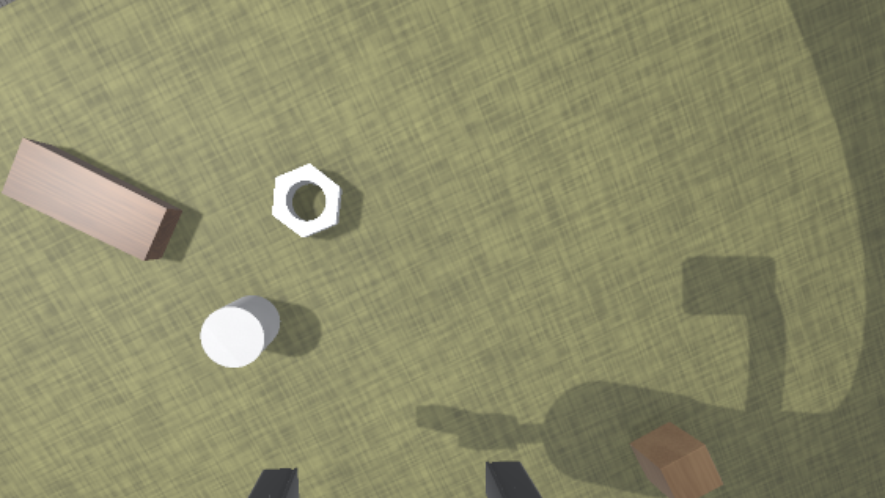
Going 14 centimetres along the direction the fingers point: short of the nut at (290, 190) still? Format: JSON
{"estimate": false}
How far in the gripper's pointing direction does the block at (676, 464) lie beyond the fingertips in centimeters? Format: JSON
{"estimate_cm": 7.1}
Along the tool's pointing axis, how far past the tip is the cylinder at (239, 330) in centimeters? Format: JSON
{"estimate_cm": 5.4}
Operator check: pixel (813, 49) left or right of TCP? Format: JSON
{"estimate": "right"}
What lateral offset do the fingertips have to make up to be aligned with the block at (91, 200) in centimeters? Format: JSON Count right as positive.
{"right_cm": -14.7}
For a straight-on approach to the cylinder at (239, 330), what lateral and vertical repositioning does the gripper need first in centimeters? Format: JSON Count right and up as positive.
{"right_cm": -7.3, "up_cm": 4.5}
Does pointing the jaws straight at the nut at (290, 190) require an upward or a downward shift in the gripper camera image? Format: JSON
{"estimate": "up"}
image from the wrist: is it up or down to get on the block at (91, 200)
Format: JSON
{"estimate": "up"}
